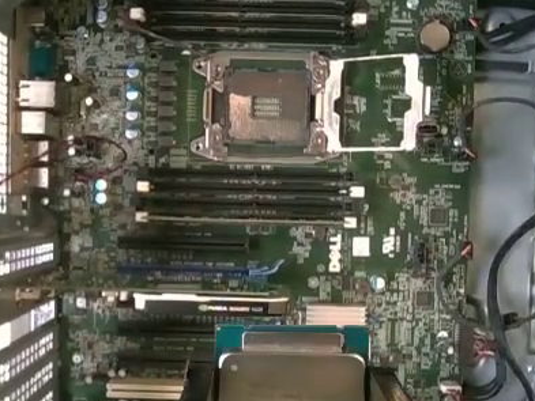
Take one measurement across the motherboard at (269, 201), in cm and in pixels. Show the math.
Physical span ≈ 29.6 cm
Edges: (44, 201), (467, 201)
Span in pixels = 467 - 44 = 423 px
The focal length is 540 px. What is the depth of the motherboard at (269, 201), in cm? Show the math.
Depth = focal length * physical span / span in pixels = 540 * 29.6 / 423 = 37.8 cm
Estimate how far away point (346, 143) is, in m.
0.374
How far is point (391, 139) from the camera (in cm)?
37.4
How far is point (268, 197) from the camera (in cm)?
37.5
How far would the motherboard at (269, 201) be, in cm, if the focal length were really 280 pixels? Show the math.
Depth = focal length * physical span / span in pixels = 280 * 29.6 / 423 = 19.6 cm
